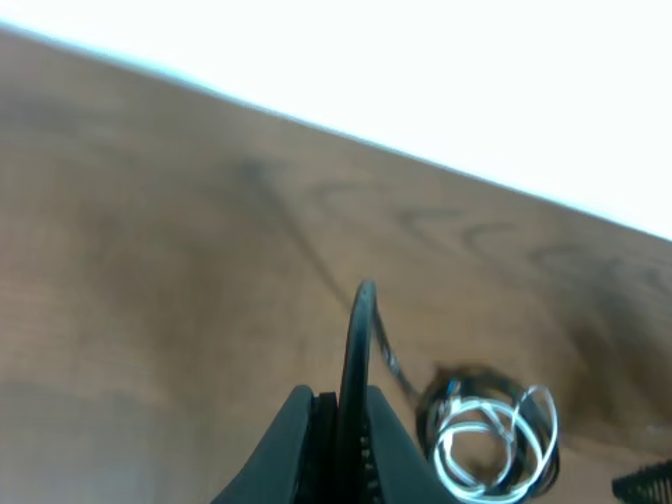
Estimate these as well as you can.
greater camera distance (point 620,207, point 174,438): point 620,207
camera range gap point 493,342 over point 111,457: 7 inches
distance from camera to point 363,241: 21 inches
